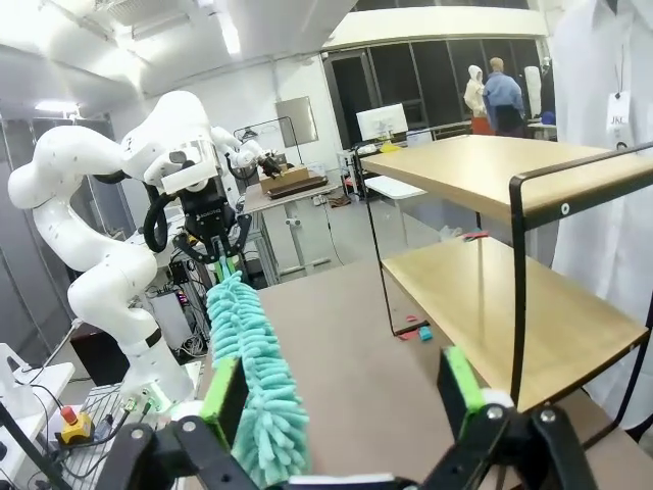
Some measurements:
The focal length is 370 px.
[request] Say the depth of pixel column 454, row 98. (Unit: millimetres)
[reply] 6329 millimetres
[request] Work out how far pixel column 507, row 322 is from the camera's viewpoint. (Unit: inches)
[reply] 15.2 inches
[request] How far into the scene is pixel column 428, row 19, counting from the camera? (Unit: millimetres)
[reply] 5546 millimetres
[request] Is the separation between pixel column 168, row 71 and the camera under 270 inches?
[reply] yes
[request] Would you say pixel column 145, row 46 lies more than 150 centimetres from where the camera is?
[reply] yes
